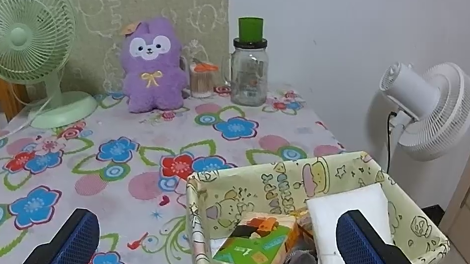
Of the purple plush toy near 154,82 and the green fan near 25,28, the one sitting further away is the purple plush toy.
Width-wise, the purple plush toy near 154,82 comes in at 4.9 in.
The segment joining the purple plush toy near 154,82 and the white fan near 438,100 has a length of 28.1 in.
